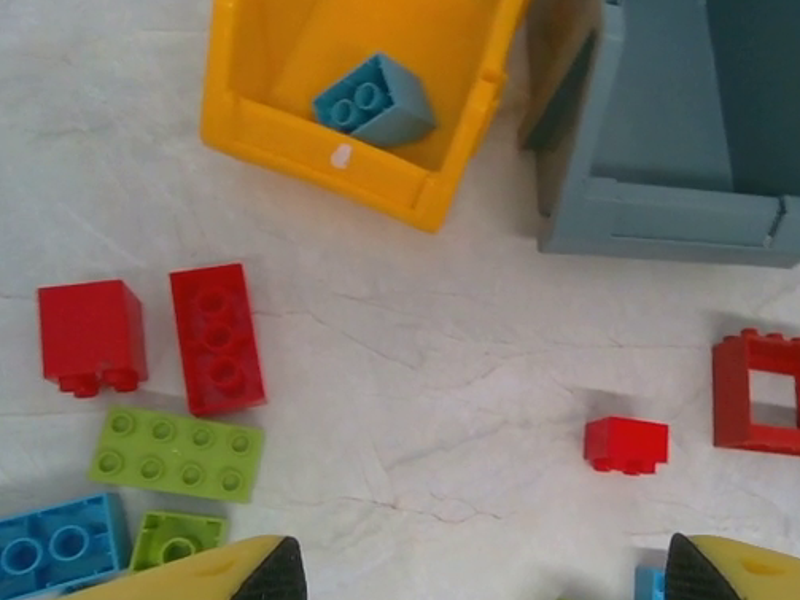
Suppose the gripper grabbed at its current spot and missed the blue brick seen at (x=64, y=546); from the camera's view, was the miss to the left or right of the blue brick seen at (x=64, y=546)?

right

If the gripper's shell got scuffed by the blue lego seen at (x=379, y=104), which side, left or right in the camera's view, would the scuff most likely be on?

left

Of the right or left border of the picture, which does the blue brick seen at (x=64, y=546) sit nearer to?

left

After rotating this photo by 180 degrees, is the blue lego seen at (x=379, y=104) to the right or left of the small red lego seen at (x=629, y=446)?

right

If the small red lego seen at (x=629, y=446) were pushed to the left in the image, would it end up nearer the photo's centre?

yes

